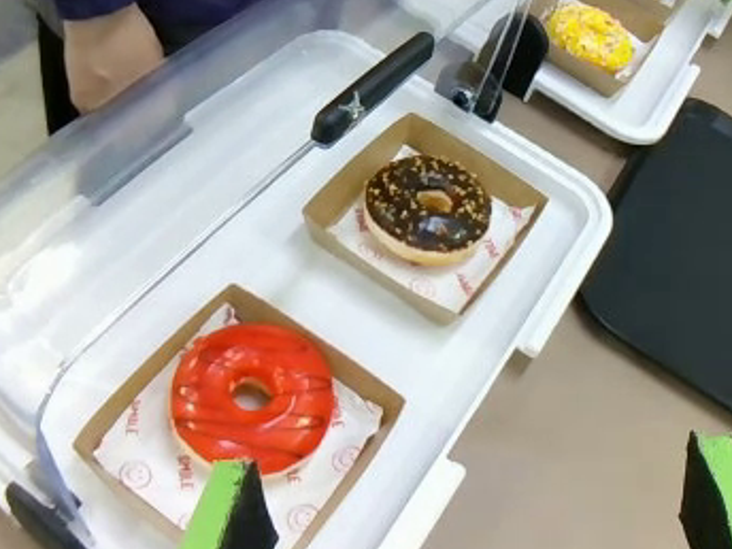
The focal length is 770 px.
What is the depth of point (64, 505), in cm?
29.5
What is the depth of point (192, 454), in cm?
40.9
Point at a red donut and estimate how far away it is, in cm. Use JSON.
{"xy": [277, 435], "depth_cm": 41.0}
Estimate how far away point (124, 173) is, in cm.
33.7
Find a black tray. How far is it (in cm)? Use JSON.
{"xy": [726, 277], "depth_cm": 63.0}
